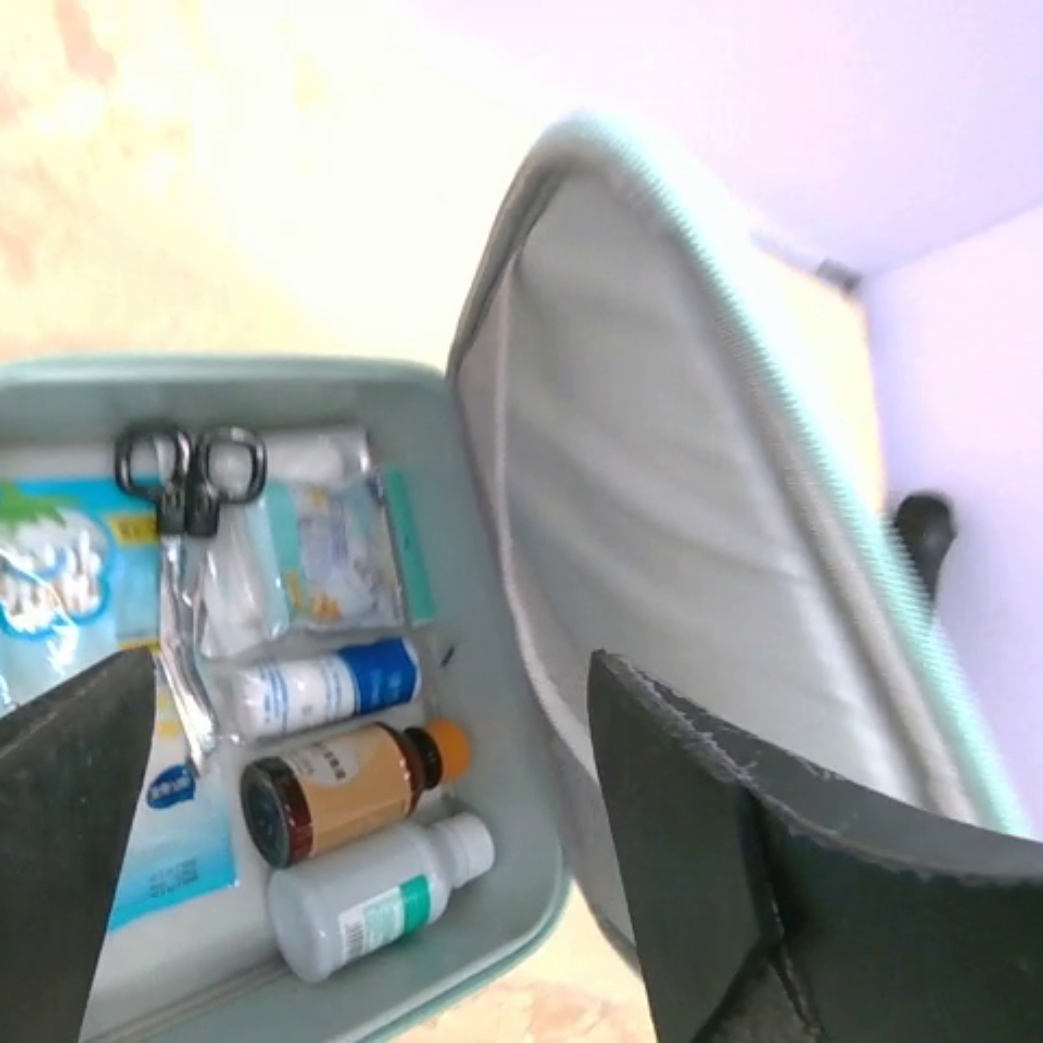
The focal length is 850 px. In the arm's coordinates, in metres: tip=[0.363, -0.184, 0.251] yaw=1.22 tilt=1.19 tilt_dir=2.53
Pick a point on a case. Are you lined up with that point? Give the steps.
Case: at (631, 489)
Spot straight below the gripper: (66, 720)
Offset right in the picture ≈ 0.078 m
Offset up in the picture ≈ 0.049 m
Picture right, in the arm's axes = (cos(yaw), sin(yaw)) = (cos(1.22), sin(1.22)) = (0.344, 0.939)
Picture up, in the arm's axes = (-sin(yaw), cos(yaw)) = (-0.939, 0.344)
Move = offset right × picture right + offset up × picture up = 0.078 × (0.344, 0.939) + 0.049 × (-0.939, 0.344) = (-0.019, 0.090) m
Target = tip + move = (0.363, -0.184) + (-0.019, 0.090) = (0.344, -0.094) m
Distance to move = √((-0.019)² + 0.090²) = 0.092 m
Lined up (within 0.02 m)? 0.092 ≥ 0.02, so no
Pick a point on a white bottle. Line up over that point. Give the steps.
White bottle: at (346, 902)
Spot straight below the gripper: (66, 720)
Offset right in the picture ≈ 0.103 m
Offset up in the picture ≈ -0.070 m
Picture right, in the arm's axes = (cos(yaw), sin(yaw)) = (cos(1.22), sin(1.22)) = (0.344, 0.939)
Picture up, in the arm's axes = (-sin(yaw), cos(yaw)) = (-0.939, 0.344)
Move = offset right × picture right + offset up × picture up = 0.103 × (0.344, 0.939) + (-0.070) × (-0.939, 0.344) = (0.101, 0.073) m
Target = tip + move = (0.363, -0.184) + (0.101, 0.073) = (0.464, -0.111) m
Distance to move = √(0.101² + 0.073²) = 0.125 m
Already lined up (within 0.02 m)? 0.125 ≥ 0.02, so no
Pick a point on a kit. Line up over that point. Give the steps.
Kit: at (374, 563)
Spot straight below the gripper: (66, 720)
Offset right in the picture ≈ 0.120 m
Offset up in the picture ≈ 0.073 m
Picture right, in the arm's axes = (cos(yaw), sin(yaw)) = (cos(1.22), sin(1.22)) = (0.344, 0.939)
Picture up, in the arm's axes = (-sin(yaw), cos(yaw)) = (-0.939, 0.344)
Move = offset right × picture right + offset up × picture up = 0.120 × (0.344, 0.939) + 0.073 × (-0.939, 0.344) = (-0.027, 0.138) m
Target = tip + move = (0.363, -0.184) + (-0.027, 0.138) = (0.336, -0.046) m
Distance to move = √((-0.027)² + 0.138²) = 0.141 m
Already lined up (within 0.02 m)? 0.141 ≥ 0.02, so no
